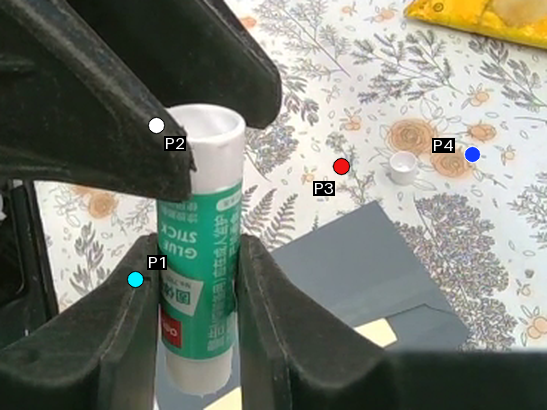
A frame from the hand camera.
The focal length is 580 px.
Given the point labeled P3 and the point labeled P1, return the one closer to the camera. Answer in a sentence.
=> Of the point labeled P3 and the point labeled P1, nearest the camera position is the point labeled P1.
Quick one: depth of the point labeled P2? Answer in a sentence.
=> The point labeled P2 lies at roughly 101 mm from the camera.
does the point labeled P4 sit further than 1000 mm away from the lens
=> No.
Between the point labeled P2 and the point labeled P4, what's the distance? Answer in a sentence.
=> The vector from the point labeled P2 to the point labeled P4 has a length of 430 mm.
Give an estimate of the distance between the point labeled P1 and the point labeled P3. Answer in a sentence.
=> The distance of the point labeled P1 from the point labeled P3 is about 408 mm.
